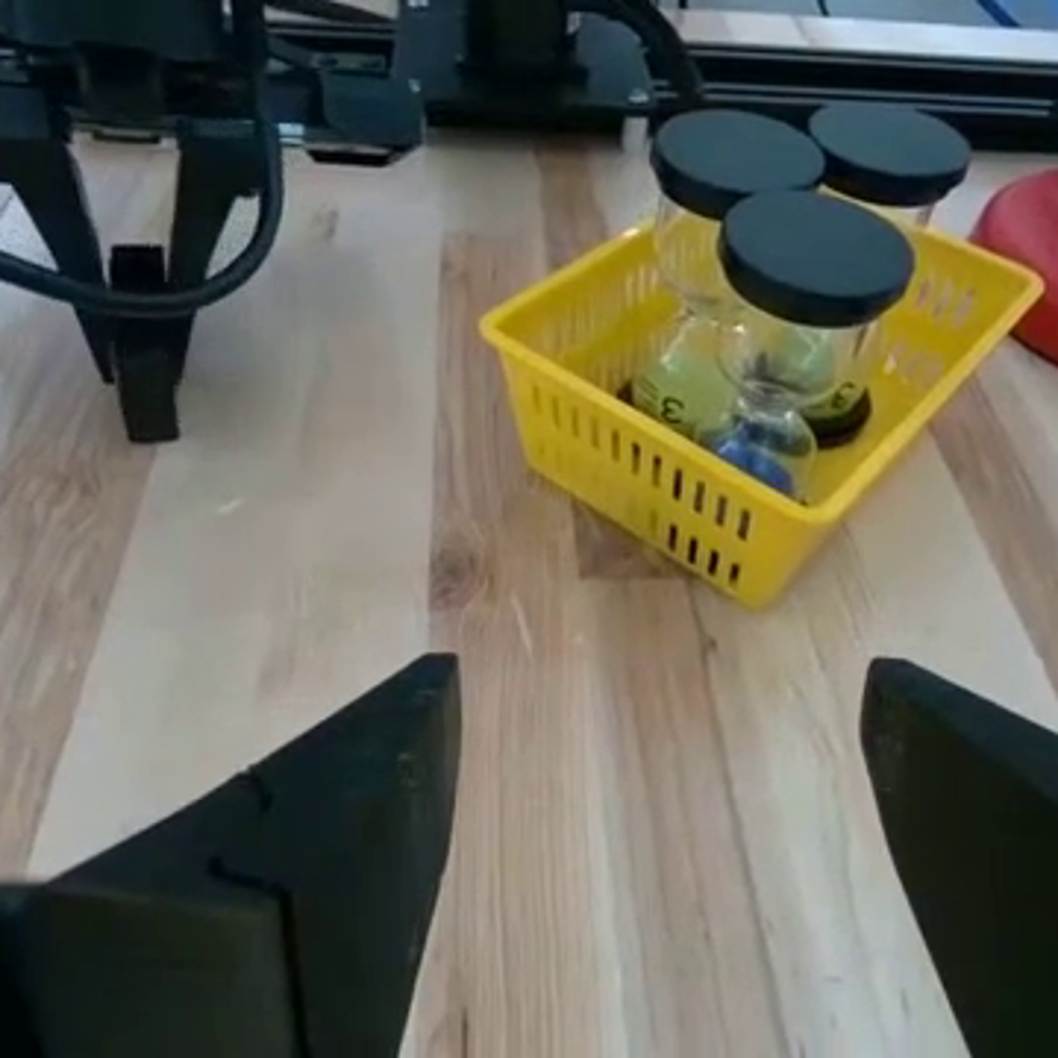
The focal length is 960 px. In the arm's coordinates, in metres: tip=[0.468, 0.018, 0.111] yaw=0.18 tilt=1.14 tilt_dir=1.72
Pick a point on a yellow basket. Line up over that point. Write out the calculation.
Yellow basket: pixel (659, 468)
Where the gripper would land: (582, 1043)
Error right in the picture ≈ 0.018 m
Error up in the picture ≈ 0.134 m
Picture right, in the arm's axes = (cos(yaw), sin(yaw)) = (cos(0.18), sin(0.18)) = (0.984, 0.179)
Picture up, in the arm's axes = (-sin(yaw), cos(yaw)) = (-0.179, 0.984)
Move = error right · picture right + error up · picture up = 0.018 · (0.984, 0.179) + 0.134 · (-0.179, 0.984) = (-0.006, 0.135) m
Goal = tip + move = (0.468, 0.018) + (-0.006, 0.135) = (0.462, 0.153) m
Distance to move = √((-0.006)² + 0.135²) = 0.135 m
Already lined up (within 0.02 m)? 0.135 ≥ 0.02, so no
